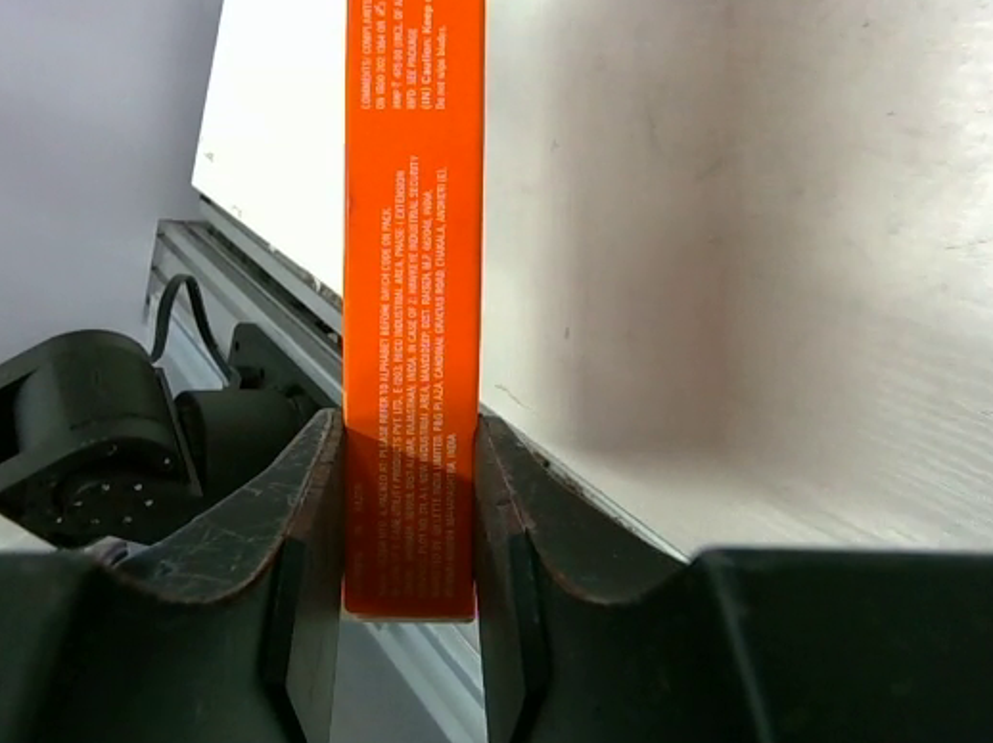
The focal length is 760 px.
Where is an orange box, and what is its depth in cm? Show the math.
Location: (415, 31)
Edge pixels: (345, 242), (480, 244)
Size in pixels = sqrt((480 - 345)^2 + (244 - 242)^2) = 135 px
Real size: about 2.4 cm
Depth = focal length * real size / size in pixels = 760 * 2.4 / 135 = 13.5 cm
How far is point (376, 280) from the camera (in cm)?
13.3
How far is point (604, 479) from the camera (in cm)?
24.2
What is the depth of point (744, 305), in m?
0.205
